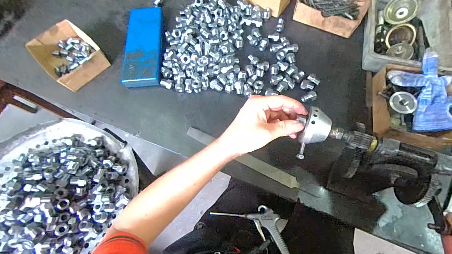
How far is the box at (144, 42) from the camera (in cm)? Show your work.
Edge pixels: (145, 7), (139, 87)
Actual size ~ 20.8 cm
Size in the image = sqrt((145 - 139)**2 + (87 - 7)**2) = 80 px
Focal length ~ 210 px
Depth = focal length * actual size / size in the image = 210 * 20.8 / 80 = 54.6 cm
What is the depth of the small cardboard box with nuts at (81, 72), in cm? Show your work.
Edge pixels: (48, 29), (89, 82)
Actual size ~ 17.0 cm
Size in the image = sqrt((89 - 48)**2 + (82 - 29)**2) = 67 px
Depth = focal length * actual size / size in the image = 210 * 17.0 / 67 = 53.3 cm
